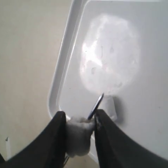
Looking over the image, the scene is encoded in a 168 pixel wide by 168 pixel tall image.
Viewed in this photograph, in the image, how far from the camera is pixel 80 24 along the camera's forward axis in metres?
0.235

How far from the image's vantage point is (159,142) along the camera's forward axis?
6.46 inches

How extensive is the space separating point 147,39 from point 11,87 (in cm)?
30.2

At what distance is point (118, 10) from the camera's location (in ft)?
0.639

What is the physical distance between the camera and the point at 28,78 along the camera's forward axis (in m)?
0.326

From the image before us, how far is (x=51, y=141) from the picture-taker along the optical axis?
3.15 inches

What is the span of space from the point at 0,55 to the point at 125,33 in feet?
1.115

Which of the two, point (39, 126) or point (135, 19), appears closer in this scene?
point (135, 19)

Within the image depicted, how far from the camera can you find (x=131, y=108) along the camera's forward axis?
18.2 cm

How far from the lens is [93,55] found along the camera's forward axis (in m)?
0.217

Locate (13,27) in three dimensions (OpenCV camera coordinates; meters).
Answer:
(-0.158, -0.126, 0.377)

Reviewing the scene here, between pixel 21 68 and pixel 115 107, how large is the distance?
22.9 centimetres

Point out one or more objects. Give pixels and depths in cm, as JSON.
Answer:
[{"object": "tray", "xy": [149, 105], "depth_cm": 17.0}]

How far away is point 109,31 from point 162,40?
0.202 feet

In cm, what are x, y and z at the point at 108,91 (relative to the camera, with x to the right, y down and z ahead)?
(2.9, 0.9, 20.1)

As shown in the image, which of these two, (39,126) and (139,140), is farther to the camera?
(39,126)

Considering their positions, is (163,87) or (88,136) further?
(163,87)

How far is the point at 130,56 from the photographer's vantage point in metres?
0.184
